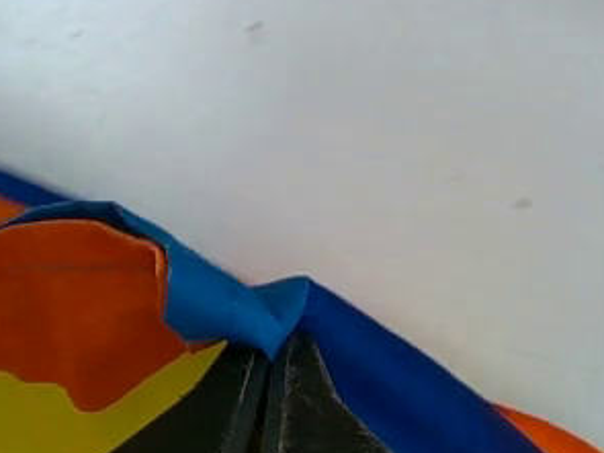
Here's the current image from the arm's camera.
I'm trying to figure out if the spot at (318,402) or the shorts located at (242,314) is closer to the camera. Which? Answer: spot at (318,402)
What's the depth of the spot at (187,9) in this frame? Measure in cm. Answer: 38.7
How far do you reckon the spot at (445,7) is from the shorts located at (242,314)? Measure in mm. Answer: 356
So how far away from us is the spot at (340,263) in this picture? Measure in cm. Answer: 44.8
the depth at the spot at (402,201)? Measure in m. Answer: 0.460
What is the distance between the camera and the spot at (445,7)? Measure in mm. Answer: 451
